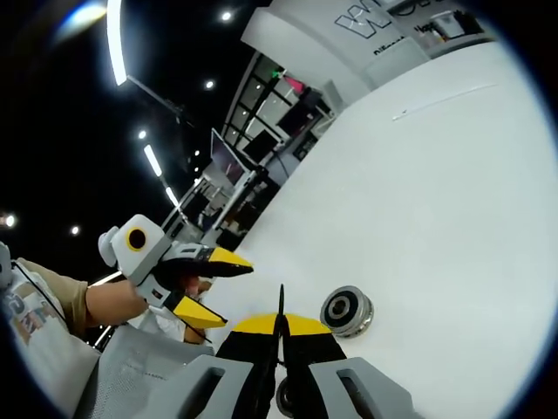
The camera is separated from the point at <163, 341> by 230 mm.
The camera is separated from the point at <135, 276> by 158 mm.
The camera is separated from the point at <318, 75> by 1517 mm.
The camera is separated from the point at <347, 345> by 117 mm.
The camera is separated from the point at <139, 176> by 2437 mm.
